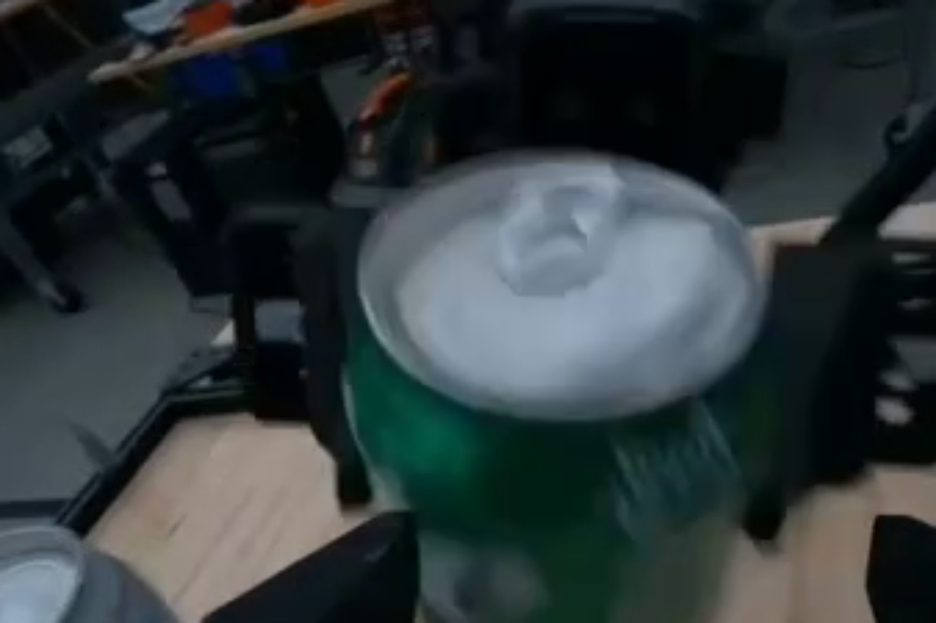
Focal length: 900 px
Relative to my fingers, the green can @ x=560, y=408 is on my left.
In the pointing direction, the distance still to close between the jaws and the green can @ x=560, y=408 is 1.0 cm.
